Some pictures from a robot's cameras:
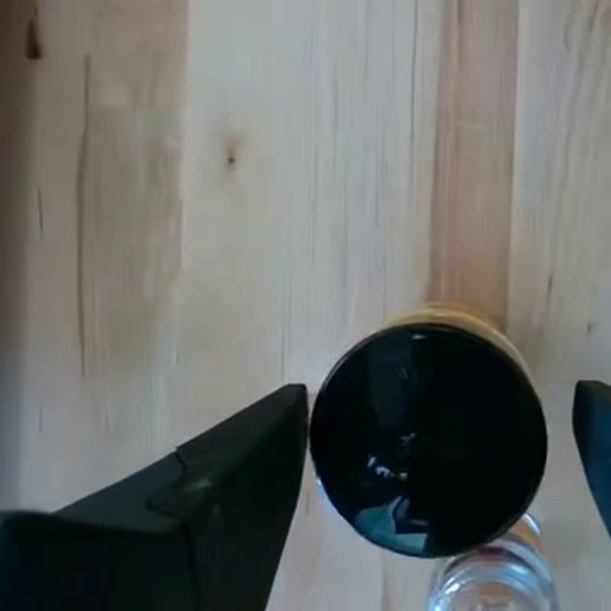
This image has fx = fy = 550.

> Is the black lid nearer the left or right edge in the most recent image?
right
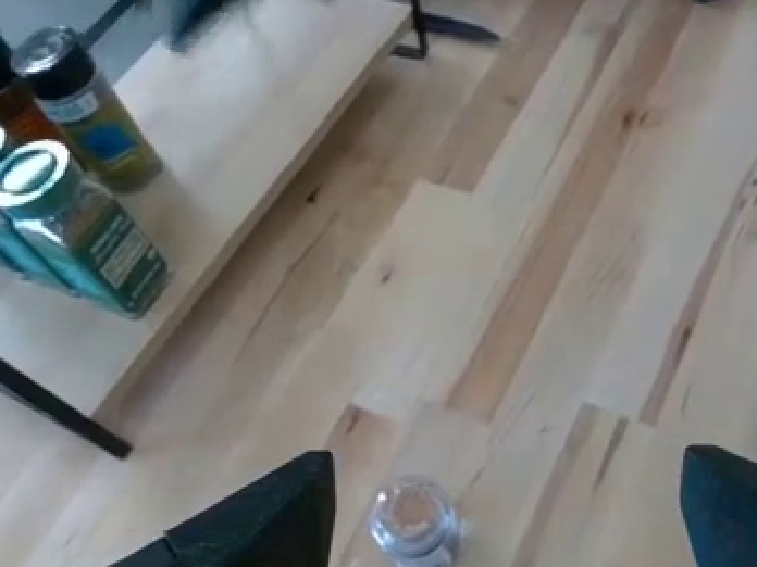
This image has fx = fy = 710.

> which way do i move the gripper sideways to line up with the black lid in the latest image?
left
